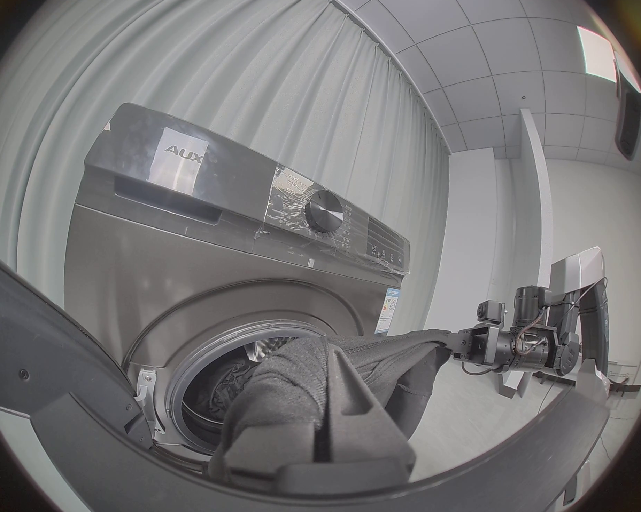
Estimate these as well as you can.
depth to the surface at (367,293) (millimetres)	350
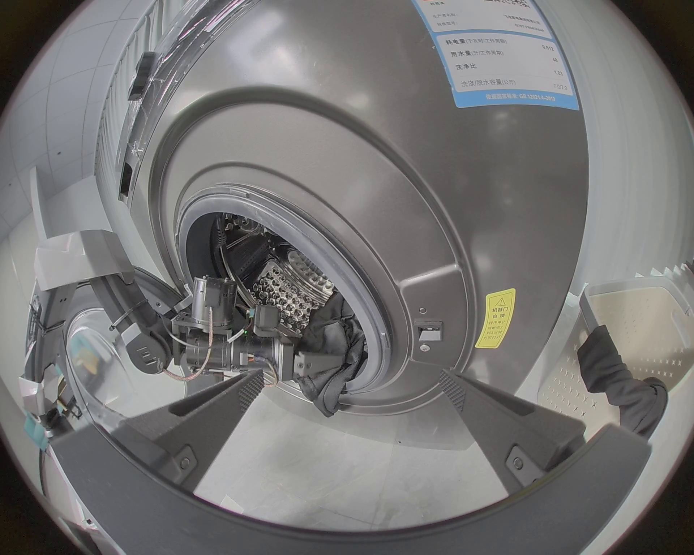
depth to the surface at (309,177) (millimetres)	103
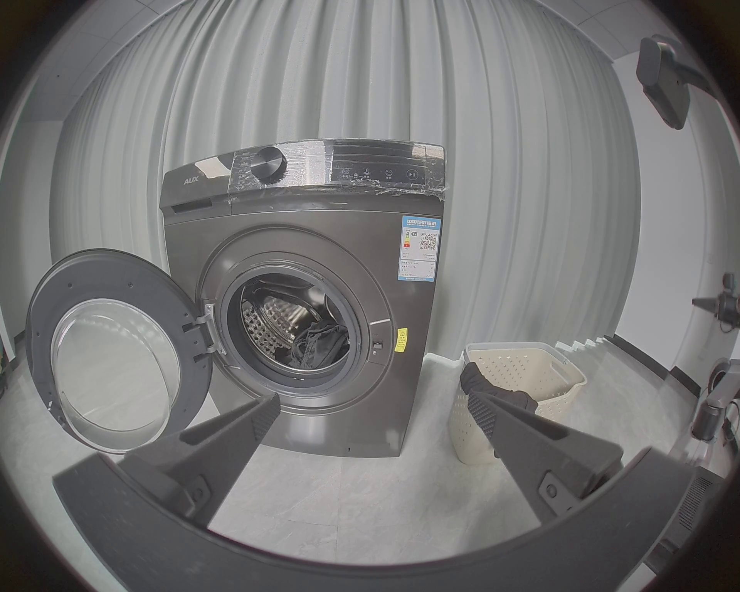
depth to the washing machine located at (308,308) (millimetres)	688
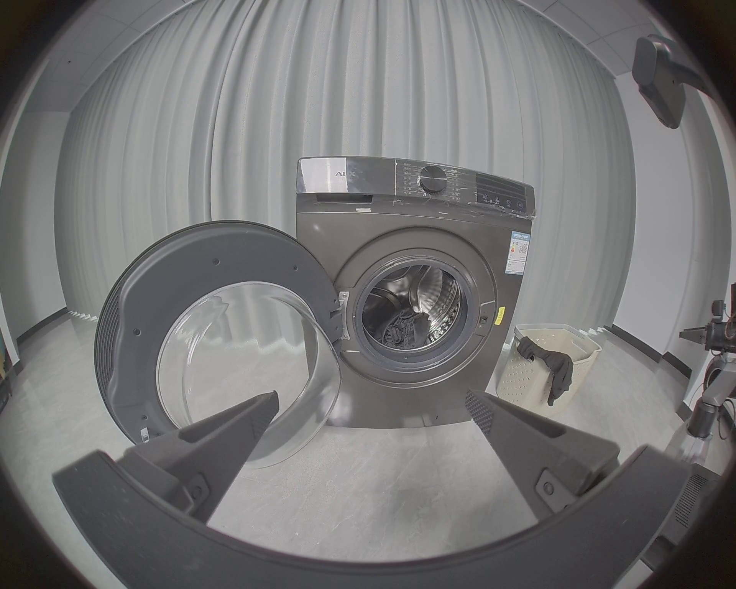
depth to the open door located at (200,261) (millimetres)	197
